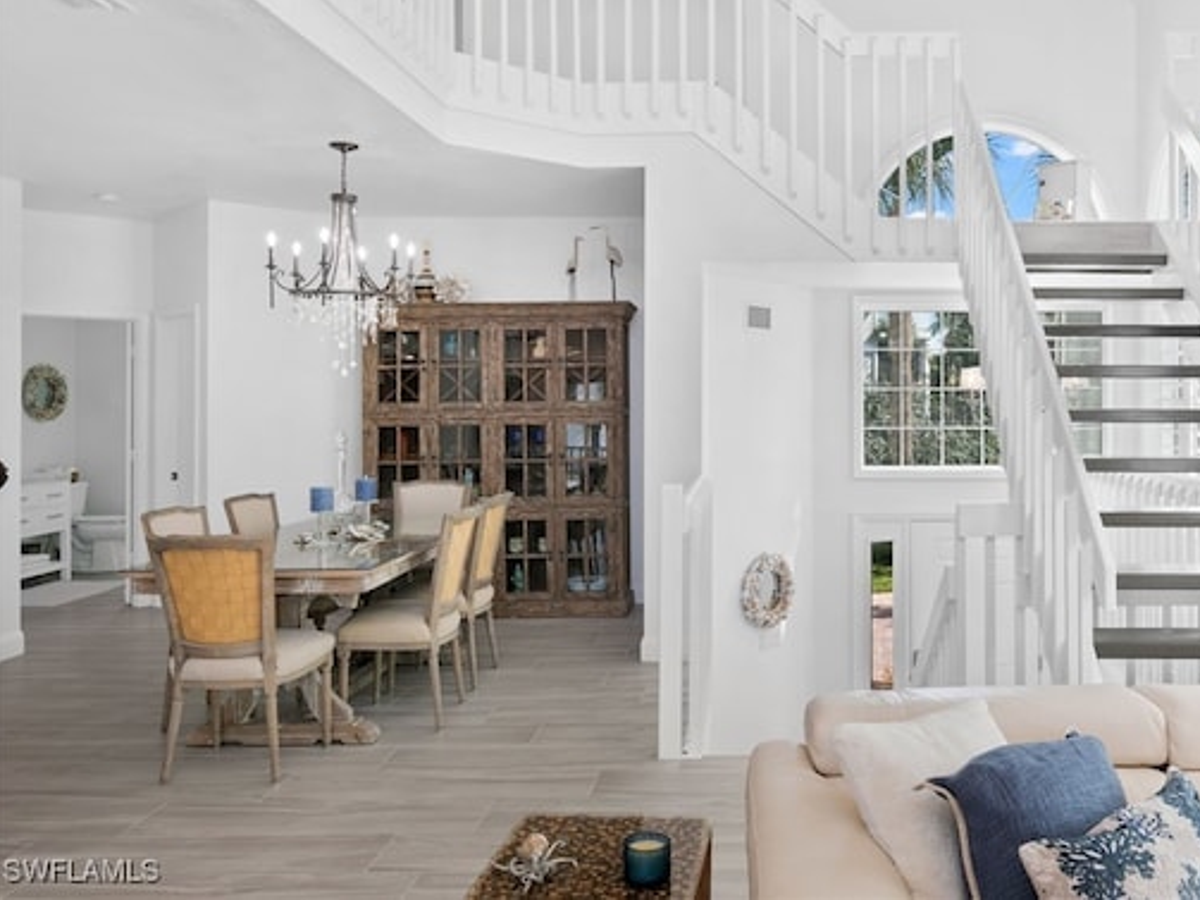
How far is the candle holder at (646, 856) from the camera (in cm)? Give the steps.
Edges: (646, 829), (646, 889)
Real span ~ 11.5 cm
Span in the image = 889 - 829 = 60 px
Focal length ~ 1120 px
Distance = focal length * real span / span in the image = 1120 * 11.5 / 60 = 214.7 cm
